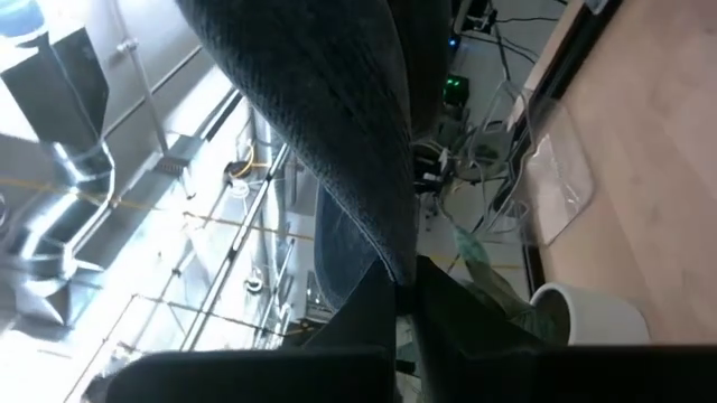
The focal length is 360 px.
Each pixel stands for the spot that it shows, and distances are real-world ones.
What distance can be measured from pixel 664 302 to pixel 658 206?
97 mm

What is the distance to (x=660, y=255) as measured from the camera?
0.347 meters

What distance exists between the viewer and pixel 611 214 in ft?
1.408

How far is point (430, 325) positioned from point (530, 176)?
663 millimetres

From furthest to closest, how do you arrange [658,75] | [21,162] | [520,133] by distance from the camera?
1. [21,162]
2. [520,133]
3. [658,75]

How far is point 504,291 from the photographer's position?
0.353 metres

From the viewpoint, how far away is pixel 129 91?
109.58 inches

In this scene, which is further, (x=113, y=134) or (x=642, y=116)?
(x=113, y=134)

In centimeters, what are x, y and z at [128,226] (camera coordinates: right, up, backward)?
(-186.4, -16.8, -287.8)

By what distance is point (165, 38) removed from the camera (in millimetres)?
3006

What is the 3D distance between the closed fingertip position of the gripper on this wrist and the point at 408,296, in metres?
0.021

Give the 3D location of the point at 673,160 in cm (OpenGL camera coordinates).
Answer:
(31.1, 4.5, -35.7)

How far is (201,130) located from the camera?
3.560 metres

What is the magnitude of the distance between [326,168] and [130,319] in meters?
3.604

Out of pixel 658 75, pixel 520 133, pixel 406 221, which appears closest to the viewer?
pixel 406 221

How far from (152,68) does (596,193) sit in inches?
133.35

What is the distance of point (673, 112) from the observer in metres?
0.371

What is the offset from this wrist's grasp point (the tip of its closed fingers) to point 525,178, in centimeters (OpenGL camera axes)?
(29.9, 7.0, -57.0)

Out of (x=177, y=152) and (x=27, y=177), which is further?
(x=177, y=152)

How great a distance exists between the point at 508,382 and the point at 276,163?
449.5cm

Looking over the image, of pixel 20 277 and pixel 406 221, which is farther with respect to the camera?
pixel 20 277

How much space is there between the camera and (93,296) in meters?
2.661

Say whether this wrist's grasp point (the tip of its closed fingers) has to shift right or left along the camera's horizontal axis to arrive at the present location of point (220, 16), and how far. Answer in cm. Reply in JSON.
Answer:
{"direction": "left", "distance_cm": 3.9}

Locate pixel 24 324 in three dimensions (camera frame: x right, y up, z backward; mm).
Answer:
(-2167, -761, -2310)

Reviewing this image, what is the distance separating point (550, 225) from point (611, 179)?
0.130 metres

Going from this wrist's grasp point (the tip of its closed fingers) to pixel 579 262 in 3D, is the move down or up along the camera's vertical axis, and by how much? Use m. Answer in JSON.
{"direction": "down", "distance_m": 0.055}

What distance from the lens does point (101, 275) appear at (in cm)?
269.7
